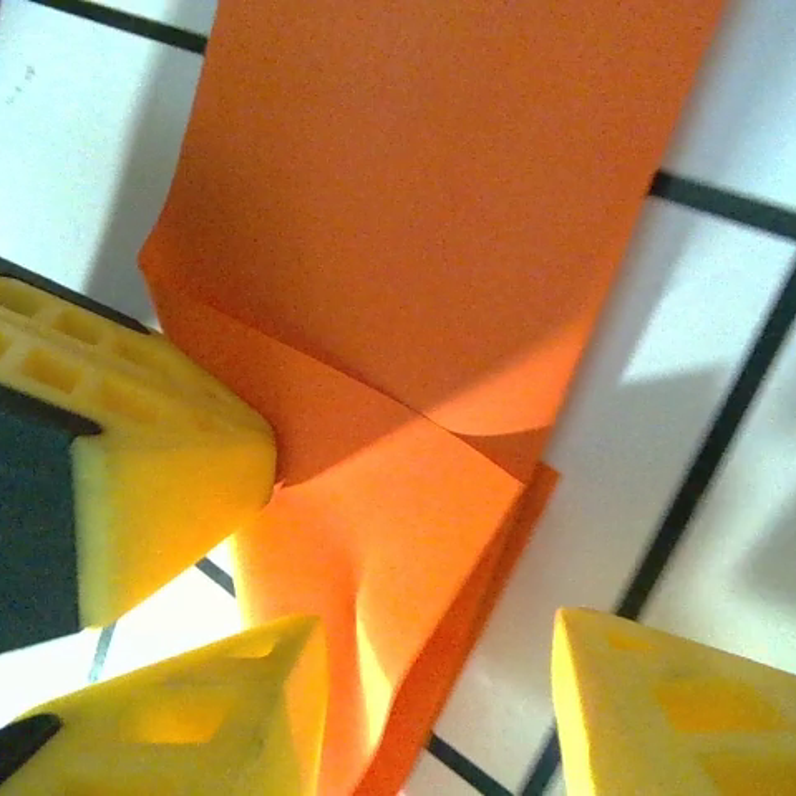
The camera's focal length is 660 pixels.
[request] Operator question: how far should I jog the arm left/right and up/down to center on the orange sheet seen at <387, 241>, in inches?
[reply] left by 0, up by 2
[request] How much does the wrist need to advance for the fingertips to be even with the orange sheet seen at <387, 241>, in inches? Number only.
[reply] 2
